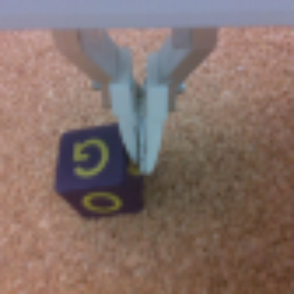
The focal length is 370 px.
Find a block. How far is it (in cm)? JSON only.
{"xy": [96, 173], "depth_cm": 17.1}
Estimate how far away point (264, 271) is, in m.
0.169
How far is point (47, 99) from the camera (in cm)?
25.4
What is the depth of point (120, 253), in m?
0.188
